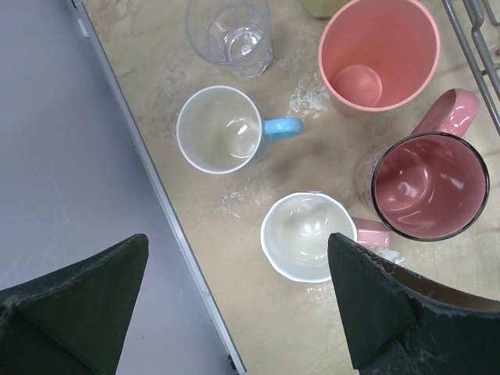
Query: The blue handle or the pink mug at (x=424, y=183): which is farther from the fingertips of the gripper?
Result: The pink mug
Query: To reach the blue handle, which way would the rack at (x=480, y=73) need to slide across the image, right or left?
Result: Left
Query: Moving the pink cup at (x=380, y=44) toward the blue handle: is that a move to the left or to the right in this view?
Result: Left
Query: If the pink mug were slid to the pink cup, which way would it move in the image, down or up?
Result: Up
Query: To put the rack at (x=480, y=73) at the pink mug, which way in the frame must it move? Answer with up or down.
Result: Down
